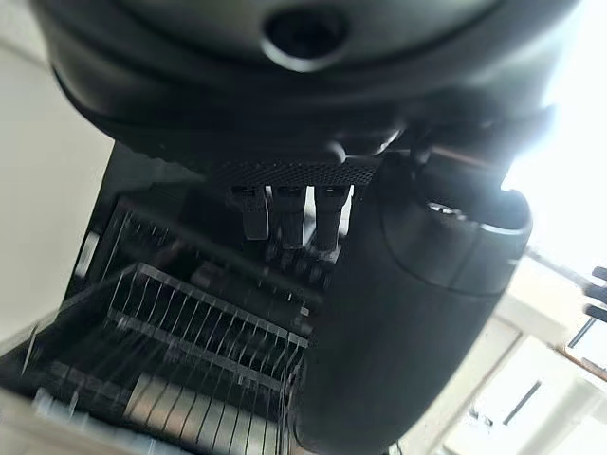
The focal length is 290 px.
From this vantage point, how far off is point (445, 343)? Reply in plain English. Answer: The depth is 69 mm.
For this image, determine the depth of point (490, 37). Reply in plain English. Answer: Approximately 40 mm.
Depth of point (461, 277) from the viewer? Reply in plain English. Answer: It's roughly 61 mm from the lens.
